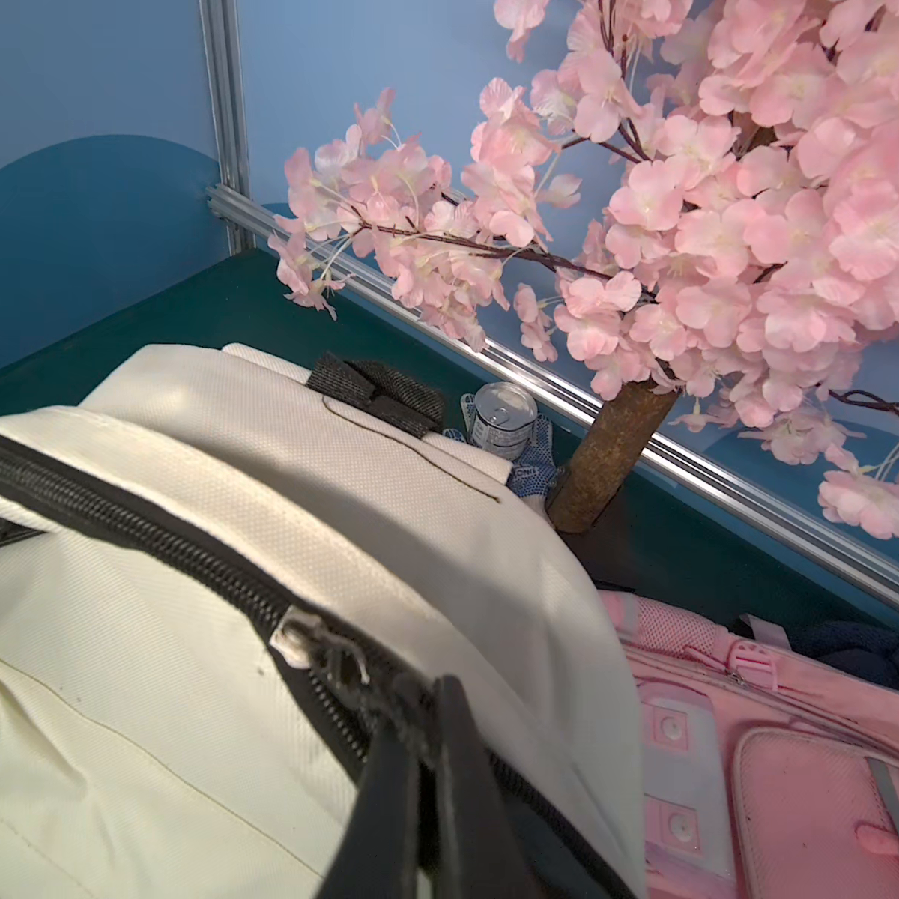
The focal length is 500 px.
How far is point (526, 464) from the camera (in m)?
0.644
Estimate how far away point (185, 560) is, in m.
0.105
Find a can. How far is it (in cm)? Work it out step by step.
Location: (501, 428)
Endpoints: (476, 410), (533, 429)
Apparent span = √((533 - 476)² + (429 - 410)²) = 60 px
Real span ≈ 7.3 cm
Depth = focal length · real span / apparent span = 500 · 7.3 / 60 = 60.8 cm
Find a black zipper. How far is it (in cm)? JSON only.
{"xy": [346, 691], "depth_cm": 8.8}
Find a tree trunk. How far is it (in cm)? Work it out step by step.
Location: (631, 416)
Endpoints: (584, 439), (630, 470)
Apparent span = √((630 - 584)² + (470 - 439)²) = 55 px
Real span ≈ 5.3 cm
Depth = focal length · real span / apparent span = 500 · 5.3 / 55 = 48.2 cm
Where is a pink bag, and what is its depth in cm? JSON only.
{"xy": [820, 784], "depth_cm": 36.9}
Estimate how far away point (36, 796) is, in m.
0.184
